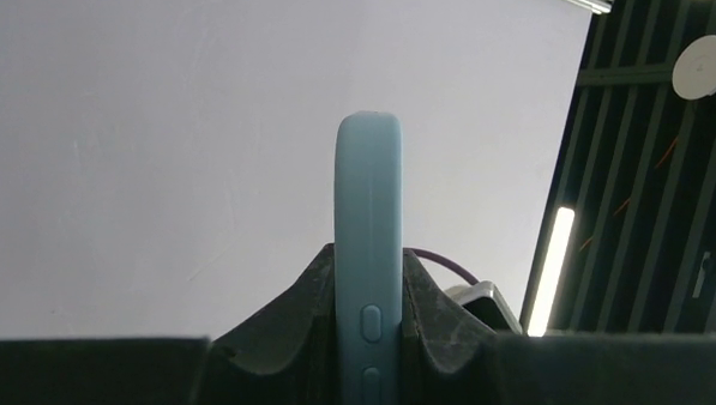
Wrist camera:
How much distance separates the camera from point (26, 14)? Tell me briefly.

The depth is 0.66 metres.

Work out how far point (20, 229) is from the camera's viewpoint. Tell me briefly.

It's roughly 0.71 metres from the lens.

Camera-to-point (671, 331) range? Tell me briefly.

It's about 1.98 metres away.

